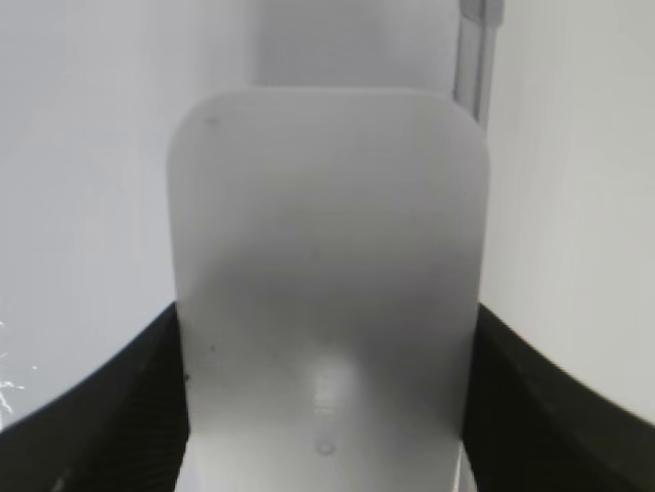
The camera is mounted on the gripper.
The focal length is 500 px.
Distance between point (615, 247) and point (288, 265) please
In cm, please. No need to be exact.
23

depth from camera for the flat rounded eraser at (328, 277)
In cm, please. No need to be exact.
10

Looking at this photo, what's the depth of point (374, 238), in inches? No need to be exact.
4

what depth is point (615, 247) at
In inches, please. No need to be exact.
11

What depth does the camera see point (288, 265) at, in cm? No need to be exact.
10

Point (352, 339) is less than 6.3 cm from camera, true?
no

